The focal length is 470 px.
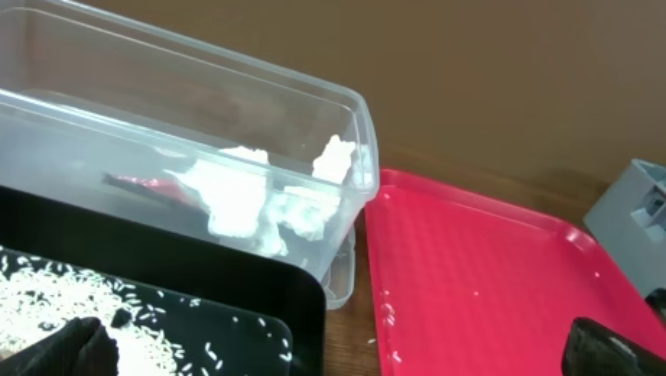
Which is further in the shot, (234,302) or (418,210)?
(418,210)

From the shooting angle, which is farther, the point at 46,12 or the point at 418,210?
the point at 418,210

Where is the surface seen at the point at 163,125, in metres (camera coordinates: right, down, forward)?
(-0.160, -0.060, 0.445)

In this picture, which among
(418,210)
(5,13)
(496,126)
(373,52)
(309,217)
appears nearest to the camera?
(309,217)

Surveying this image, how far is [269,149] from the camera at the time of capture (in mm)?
465

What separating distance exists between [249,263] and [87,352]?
0.214 m

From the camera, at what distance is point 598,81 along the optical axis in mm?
603

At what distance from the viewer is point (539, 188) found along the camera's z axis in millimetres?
676

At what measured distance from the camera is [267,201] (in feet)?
0.953

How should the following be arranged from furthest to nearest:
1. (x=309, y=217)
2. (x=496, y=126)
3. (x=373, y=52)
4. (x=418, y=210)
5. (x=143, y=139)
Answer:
(x=496, y=126) → (x=373, y=52) → (x=418, y=210) → (x=309, y=217) → (x=143, y=139)

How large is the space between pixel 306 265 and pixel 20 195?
0.590 feet

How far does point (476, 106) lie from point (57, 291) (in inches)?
20.36

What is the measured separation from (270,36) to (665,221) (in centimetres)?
50.1

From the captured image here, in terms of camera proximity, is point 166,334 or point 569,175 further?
point 569,175

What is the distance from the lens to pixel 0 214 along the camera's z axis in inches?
11.23

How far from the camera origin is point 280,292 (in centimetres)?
31.0

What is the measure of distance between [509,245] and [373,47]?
0.283m

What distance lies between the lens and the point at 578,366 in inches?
3.52

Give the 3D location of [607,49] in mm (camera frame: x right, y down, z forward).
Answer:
(349, -175, 581)

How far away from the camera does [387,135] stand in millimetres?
638

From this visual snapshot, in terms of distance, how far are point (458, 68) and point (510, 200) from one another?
183mm

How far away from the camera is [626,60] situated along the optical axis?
589mm

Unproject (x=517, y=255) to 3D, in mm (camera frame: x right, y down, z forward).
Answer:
(196, 71, 493)
